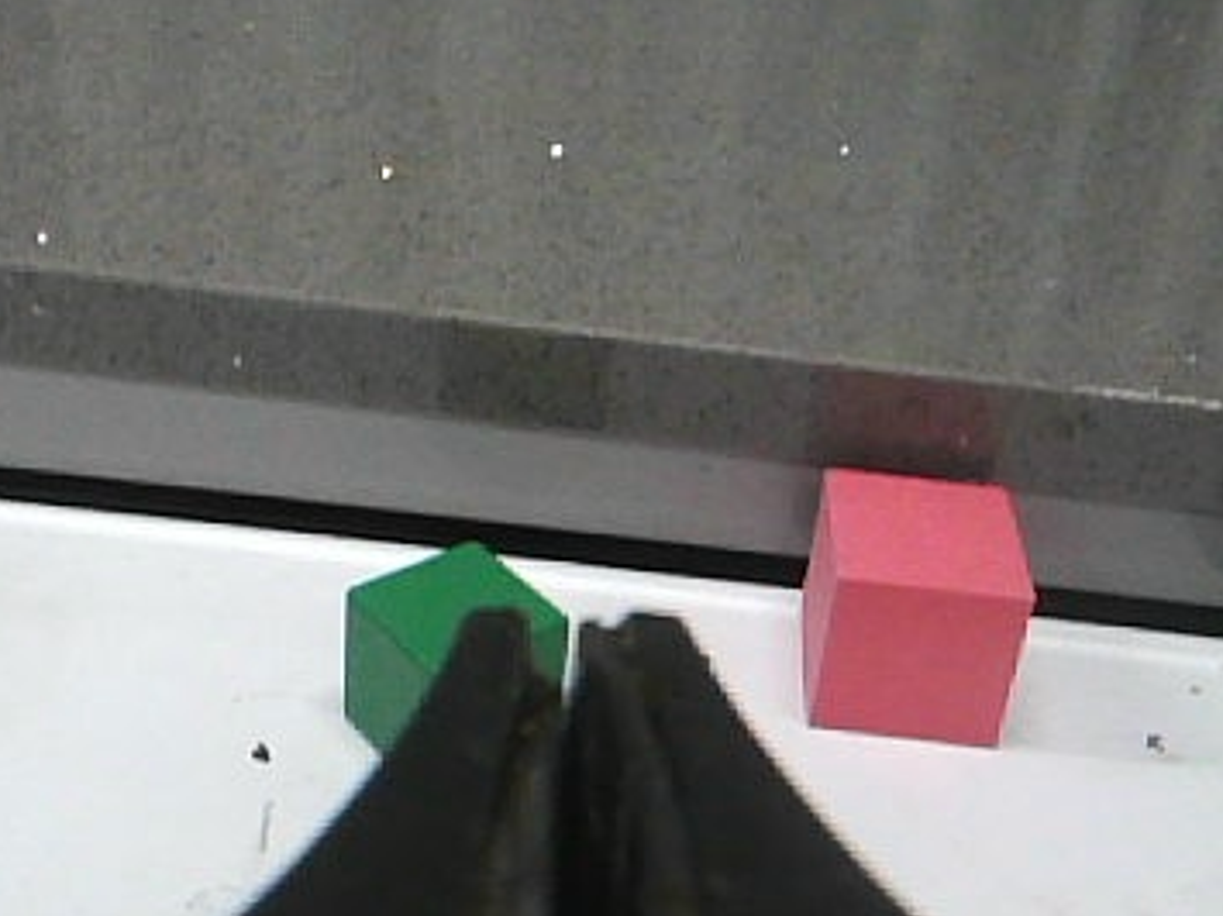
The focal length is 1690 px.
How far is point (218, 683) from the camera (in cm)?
52.8
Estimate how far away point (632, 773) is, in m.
0.10
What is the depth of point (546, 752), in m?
0.11
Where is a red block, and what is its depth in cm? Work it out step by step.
Pixel: (921, 583)
Opposite edges: (901, 736), (932, 479)
Size in pixels = sqrt((932 - 901)**2 + (736 - 479)**2) = 259 px
True size ~ 8.2 cm
Depth = focal length * true size / size in pixels = 1690 * 8.2 / 259 = 53.5 cm
